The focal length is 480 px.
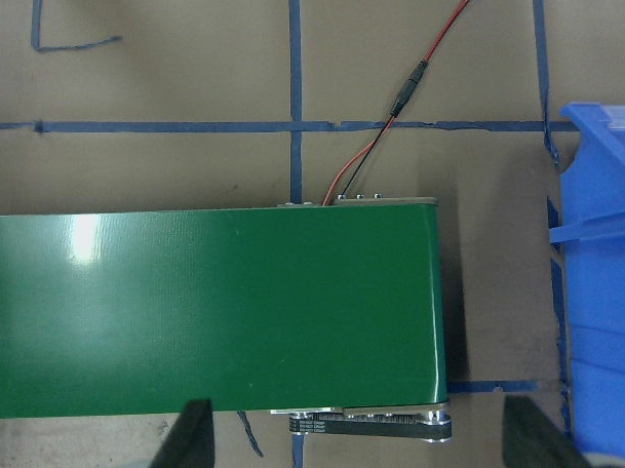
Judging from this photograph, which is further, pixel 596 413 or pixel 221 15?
pixel 221 15

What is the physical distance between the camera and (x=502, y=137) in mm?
444

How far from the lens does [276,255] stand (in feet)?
1.190

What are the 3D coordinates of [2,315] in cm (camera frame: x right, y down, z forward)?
(-23.0, 6.1, 35.6)

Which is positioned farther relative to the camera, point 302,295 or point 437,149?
point 437,149

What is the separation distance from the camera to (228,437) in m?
0.417

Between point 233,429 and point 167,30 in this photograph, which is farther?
point 167,30

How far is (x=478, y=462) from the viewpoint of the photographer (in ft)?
1.365

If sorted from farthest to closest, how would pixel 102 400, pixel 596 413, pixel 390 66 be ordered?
pixel 390 66 > pixel 596 413 > pixel 102 400

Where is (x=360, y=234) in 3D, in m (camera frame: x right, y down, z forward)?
(0.037, 0.000, 0.364)

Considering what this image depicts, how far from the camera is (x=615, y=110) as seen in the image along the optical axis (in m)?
0.392

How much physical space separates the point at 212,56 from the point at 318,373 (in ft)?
0.987

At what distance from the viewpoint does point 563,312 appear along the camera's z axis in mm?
428

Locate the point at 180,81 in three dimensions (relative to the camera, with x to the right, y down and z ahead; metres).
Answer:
(-0.123, -0.141, 0.446)

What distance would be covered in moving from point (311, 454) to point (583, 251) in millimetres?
289

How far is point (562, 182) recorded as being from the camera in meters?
0.432

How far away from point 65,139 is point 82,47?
88mm

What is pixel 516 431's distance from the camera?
0.438 ft

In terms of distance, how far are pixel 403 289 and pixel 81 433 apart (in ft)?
1.001

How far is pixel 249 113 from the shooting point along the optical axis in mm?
443

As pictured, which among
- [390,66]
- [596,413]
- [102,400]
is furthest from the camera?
[390,66]

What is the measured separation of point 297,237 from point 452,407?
211 millimetres

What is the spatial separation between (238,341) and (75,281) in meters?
0.130
